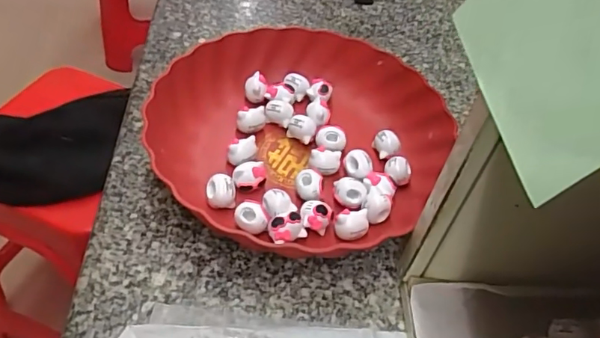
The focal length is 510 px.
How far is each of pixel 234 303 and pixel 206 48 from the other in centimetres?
23.3

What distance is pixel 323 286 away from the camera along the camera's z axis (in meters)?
0.360

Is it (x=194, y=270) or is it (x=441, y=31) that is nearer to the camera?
(x=194, y=270)

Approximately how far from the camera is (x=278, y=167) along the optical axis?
42.8 cm

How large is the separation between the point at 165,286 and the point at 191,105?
169mm

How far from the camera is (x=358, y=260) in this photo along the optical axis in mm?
375

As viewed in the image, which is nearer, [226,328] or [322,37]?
[226,328]

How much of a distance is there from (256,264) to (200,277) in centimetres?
4.0

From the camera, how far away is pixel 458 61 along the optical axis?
0.559 meters

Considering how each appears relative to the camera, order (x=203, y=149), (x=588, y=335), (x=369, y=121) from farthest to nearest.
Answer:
(x=369, y=121), (x=203, y=149), (x=588, y=335)

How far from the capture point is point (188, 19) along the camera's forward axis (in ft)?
1.881

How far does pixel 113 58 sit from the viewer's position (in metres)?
1.803

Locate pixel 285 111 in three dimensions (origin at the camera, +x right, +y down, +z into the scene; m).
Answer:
(-0.013, -0.051, 0.451)

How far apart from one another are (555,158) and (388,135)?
29.3 cm

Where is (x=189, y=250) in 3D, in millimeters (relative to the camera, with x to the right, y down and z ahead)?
(-79, 58, 368)

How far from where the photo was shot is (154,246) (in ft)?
1.206

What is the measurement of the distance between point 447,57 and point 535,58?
42.2cm

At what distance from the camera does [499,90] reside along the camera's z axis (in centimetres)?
17.1

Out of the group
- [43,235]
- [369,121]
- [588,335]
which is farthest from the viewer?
[43,235]

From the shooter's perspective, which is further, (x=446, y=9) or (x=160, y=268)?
(x=446, y=9)

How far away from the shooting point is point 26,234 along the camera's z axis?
716mm

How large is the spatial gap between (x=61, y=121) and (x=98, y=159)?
72 millimetres

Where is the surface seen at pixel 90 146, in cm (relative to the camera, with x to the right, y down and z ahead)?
(-29.8, -3.3, 73.0)
